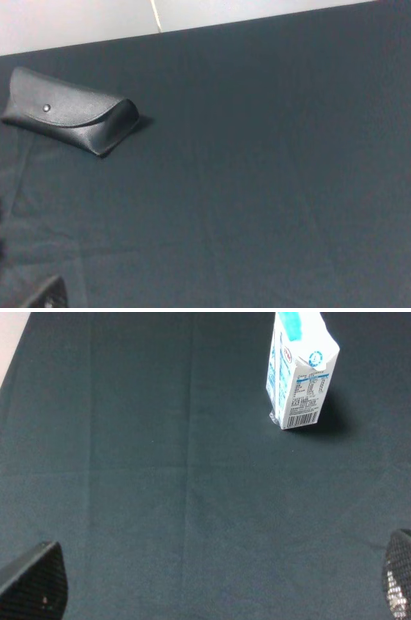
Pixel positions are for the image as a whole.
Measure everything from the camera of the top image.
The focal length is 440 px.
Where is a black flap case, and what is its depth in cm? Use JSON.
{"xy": [68, 110], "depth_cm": 48.5}
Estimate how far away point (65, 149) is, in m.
0.51
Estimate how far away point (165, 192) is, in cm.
44.8
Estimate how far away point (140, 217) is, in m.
0.43
